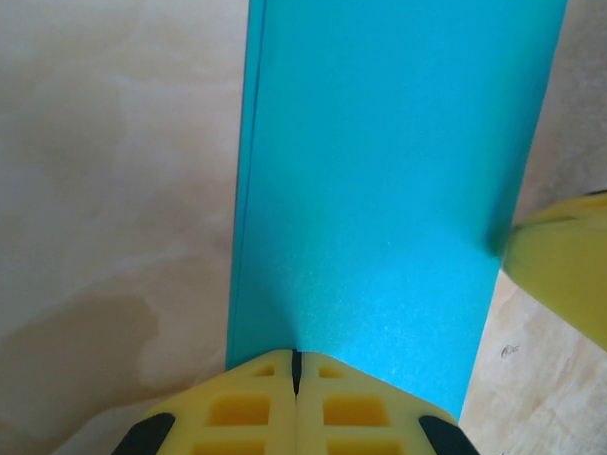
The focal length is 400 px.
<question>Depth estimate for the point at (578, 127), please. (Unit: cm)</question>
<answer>14.3</answer>
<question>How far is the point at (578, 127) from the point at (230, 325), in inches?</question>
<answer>5.6</answer>
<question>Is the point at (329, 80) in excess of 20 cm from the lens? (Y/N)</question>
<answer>N.</answer>
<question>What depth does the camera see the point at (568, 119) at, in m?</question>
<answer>0.138</answer>
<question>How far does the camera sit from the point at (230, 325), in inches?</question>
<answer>3.2</answer>
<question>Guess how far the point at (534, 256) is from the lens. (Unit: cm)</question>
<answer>10.8</answer>
